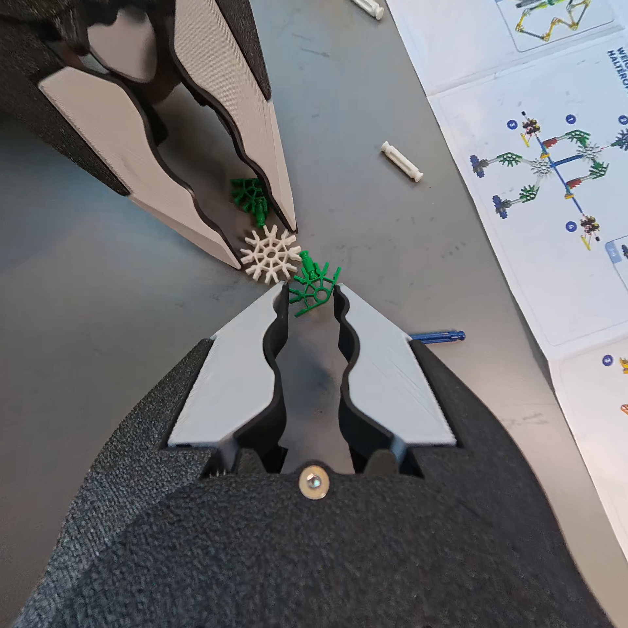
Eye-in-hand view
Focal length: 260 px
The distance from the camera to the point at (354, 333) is 10 centimetres.
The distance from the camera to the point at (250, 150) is 13 centimetres.
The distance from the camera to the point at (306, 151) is 18 centimetres.
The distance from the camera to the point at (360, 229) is 17 centimetres.
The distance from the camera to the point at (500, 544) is 4 centimetres.
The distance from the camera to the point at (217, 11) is 10 centimetres.
